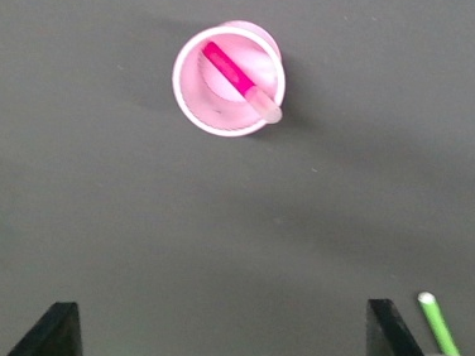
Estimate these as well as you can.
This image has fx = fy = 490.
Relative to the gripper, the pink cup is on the left.
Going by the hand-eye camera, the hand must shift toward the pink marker up.
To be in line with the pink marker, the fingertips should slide 0.008 meters to the right.
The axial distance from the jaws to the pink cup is 0.309 meters.
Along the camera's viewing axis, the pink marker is 0.442 meters out.
